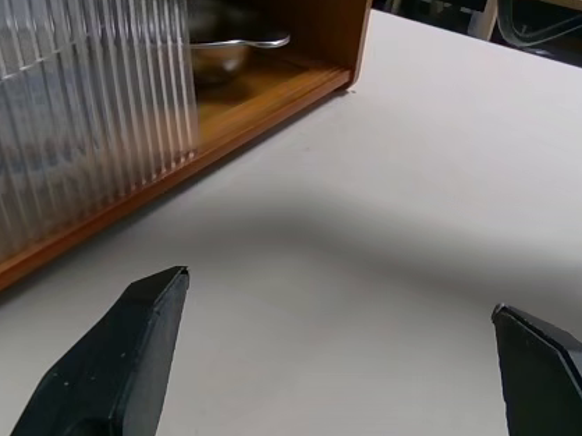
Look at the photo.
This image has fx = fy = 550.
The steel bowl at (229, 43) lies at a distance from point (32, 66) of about 21.1 cm.
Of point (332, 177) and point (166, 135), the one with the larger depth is point (332, 177).
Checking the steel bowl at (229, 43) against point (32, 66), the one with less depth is point (32, 66).
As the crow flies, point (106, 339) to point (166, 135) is 24.5 cm.
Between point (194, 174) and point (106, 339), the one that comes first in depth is point (106, 339).
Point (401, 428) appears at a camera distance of 21.9 cm.
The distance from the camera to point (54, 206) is 26.3 cm.
